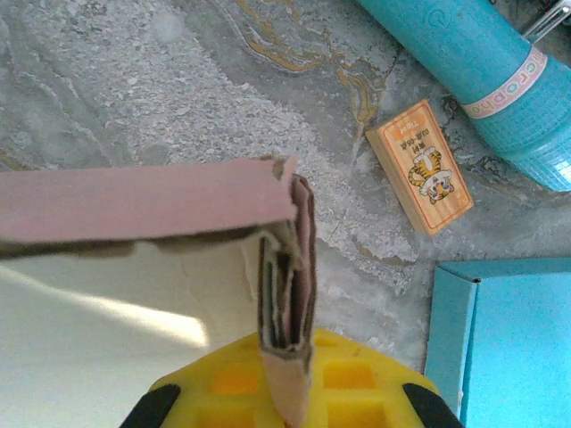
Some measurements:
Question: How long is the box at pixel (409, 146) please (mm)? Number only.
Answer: 59

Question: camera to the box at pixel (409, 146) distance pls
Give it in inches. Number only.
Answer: 6.4

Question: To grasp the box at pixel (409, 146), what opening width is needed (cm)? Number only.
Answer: 3.2

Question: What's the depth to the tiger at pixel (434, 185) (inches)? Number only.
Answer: 6.6

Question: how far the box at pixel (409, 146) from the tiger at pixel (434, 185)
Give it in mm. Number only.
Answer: 23

